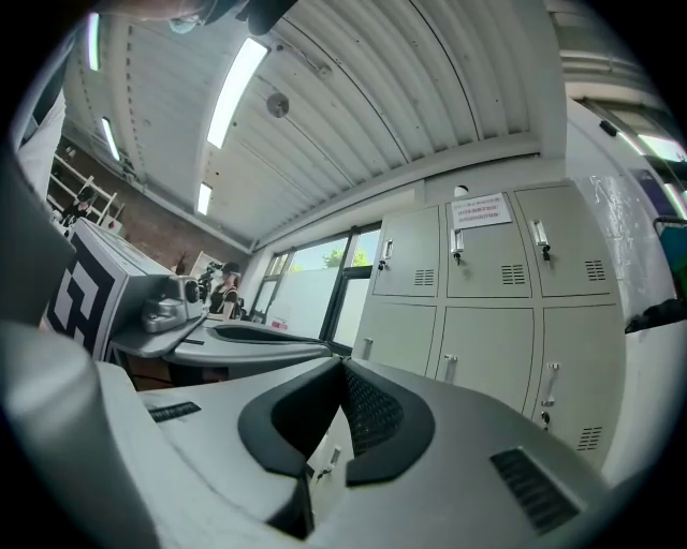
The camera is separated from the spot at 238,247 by 157.6 inches.
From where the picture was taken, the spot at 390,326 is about 21.5 inches away.
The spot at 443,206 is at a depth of 23.3 inches.
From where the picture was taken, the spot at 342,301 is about 69.6 inches away.
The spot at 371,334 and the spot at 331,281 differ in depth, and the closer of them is the spot at 371,334.
